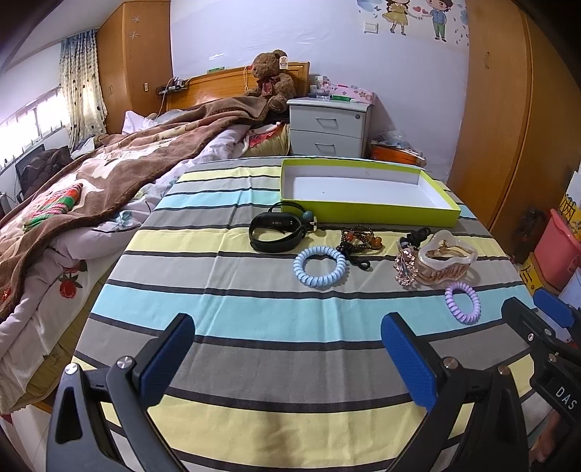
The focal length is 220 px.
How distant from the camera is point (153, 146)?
91.1 cm

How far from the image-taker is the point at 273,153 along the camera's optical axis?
1.035m

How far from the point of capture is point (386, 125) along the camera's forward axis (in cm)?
120.0

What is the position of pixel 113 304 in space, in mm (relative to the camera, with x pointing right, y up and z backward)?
(-193, -60, -187)

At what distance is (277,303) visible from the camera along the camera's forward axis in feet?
0.649

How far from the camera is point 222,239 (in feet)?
0.867

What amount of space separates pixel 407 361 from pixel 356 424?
8.4 cm

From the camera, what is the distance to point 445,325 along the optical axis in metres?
0.168

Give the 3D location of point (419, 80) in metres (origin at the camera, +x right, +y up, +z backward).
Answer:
(0.831, 1.063, -0.901)

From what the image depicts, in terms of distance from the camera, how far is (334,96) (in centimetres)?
104.6

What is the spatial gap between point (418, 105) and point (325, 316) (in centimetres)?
151.0

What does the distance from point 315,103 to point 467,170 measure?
0.871 metres

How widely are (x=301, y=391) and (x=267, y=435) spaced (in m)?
0.042

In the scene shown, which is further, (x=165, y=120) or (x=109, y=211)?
(x=165, y=120)

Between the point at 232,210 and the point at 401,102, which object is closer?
the point at 232,210

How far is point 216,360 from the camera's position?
155mm

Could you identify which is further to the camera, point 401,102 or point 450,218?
point 401,102

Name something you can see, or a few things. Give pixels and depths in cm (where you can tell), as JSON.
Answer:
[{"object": "white nightstand", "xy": [329, 127], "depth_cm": 97.0}, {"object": "purple coil hair tie", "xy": [463, 302]}, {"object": "brown blanket", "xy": [109, 171], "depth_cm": 63.4}, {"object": "black wristband", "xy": [276, 232]}, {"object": "blue coil hair tie", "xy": [320, 266]}, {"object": "rhinestone clip", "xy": [405, 267], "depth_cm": 21.5}]
